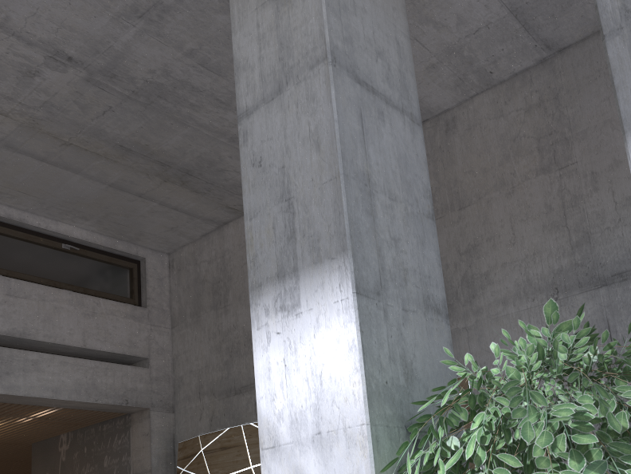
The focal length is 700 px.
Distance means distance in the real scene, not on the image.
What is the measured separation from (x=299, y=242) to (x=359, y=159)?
0.30 meters

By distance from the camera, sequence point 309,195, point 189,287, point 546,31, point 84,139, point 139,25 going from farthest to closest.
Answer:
point 189,287 → point 84,139 → point 546,31 → point 139,25 → point 309,195

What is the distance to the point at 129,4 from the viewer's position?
487 centimetres

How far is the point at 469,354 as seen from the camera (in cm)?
170

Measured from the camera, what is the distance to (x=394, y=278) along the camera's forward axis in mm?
2061

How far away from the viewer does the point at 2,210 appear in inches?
276

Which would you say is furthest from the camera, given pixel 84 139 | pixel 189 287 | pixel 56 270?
pixel 189 287

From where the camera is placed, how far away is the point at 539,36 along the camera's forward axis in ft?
17.9

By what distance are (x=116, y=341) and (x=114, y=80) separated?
9.80 ft

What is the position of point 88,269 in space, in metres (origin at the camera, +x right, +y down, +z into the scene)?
(-2.43, 0.35, 7.62)

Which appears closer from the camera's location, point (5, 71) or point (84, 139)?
point (5, 71)

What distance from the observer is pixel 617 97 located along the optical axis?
154 cm

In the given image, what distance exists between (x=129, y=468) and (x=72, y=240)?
8.21 feet

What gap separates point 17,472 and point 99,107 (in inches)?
308

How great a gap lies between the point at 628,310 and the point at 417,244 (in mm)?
3082

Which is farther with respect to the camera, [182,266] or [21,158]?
[182,266]

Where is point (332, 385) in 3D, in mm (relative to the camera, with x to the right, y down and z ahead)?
(45, 394, 1845)

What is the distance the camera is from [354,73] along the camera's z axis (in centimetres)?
227

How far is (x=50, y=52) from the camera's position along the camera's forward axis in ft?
17.1

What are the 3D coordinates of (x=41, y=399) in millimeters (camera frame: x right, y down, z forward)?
(-2619, 1540, 6612)

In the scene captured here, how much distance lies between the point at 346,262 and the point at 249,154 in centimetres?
59

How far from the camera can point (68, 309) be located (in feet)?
23.4

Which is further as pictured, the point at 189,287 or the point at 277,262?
the point at 189,287
